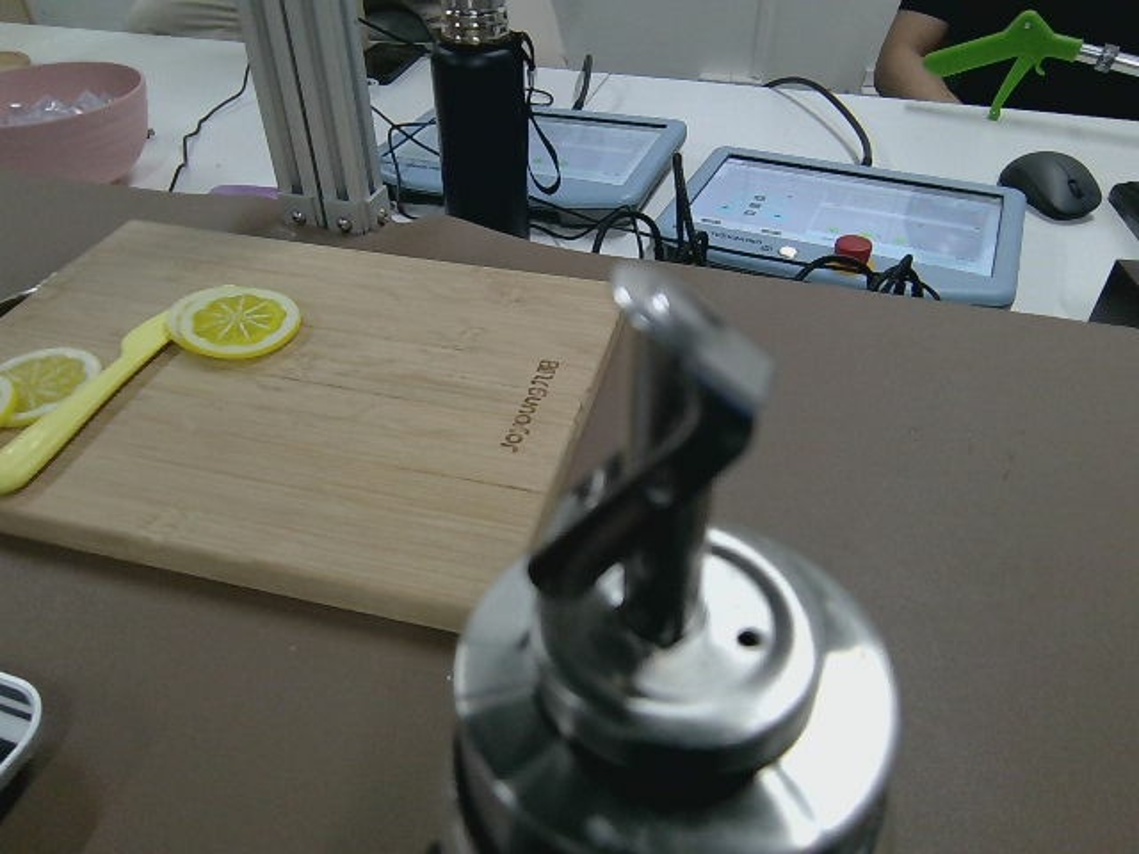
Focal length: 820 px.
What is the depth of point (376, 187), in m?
0.537
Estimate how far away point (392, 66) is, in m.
1.173
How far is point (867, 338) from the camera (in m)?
0.452
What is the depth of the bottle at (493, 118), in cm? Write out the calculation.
True span ≈ 6.8 cm
Opposite edges: (438, 122), (527, 116)
Apparent span = √((527 − 438)² + (122 − 116)²) = 89 px
Distance = focal length × true span ÷ apparent span = 820 × 6.8 ÷ 89 = 62.7 cm
